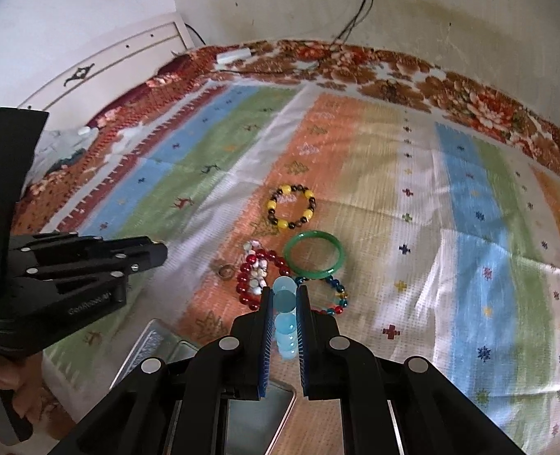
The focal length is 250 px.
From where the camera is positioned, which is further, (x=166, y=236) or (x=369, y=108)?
(x=369, y=108)

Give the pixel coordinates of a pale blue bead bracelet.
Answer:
(284,320)

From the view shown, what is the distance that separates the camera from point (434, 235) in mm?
316

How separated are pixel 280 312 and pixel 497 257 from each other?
1.213 ft

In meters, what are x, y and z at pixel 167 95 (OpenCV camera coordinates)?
(-0.378, -0.442, 0.702)

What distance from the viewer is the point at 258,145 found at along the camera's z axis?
47.4 centimetres

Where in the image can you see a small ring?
(225, 271)

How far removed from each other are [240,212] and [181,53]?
3.509ft

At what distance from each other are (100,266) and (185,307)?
0.575ft

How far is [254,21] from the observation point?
83.5cm

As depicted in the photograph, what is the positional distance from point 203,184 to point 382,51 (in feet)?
2.783

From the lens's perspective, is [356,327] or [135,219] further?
[135,219]

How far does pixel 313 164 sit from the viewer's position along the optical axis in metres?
0.429

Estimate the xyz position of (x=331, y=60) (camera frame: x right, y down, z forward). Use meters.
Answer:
(0.181, -0.612, 0.760)

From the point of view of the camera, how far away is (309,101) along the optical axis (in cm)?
59.1

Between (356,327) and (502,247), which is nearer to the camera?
(356,327)

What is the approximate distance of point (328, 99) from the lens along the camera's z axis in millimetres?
599

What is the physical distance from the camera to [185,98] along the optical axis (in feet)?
2.220

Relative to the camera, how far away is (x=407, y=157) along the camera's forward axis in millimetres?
435
